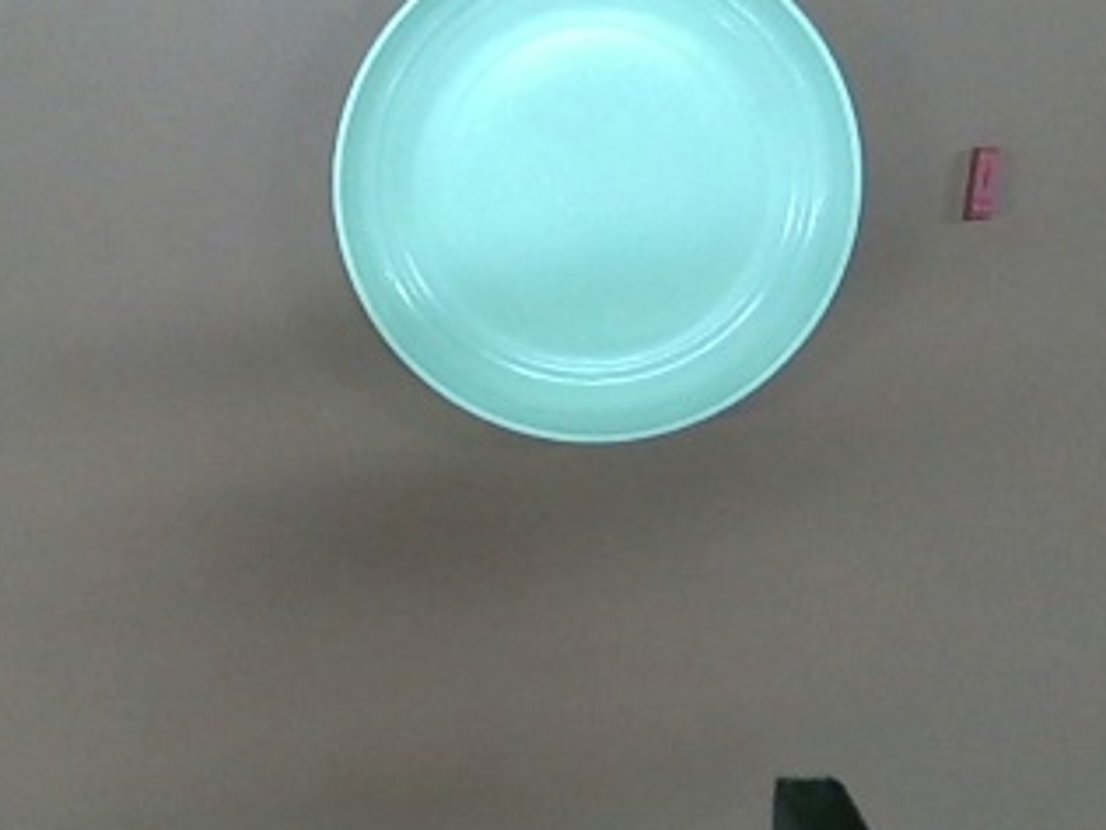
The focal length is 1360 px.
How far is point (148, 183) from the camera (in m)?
0.535
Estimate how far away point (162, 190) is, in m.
0.536
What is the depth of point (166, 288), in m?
0.544
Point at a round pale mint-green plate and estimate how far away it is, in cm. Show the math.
Position in the image: (596, 148)
Edges: (334, 180), (859, 180)
Size in pixels = 859 - 334 = 525 px
Real size ~ 19.7 cm
Distance from the camera = focal length * real size / size in pixels = 1360 * 19.7 / 525 = 51.0 cm
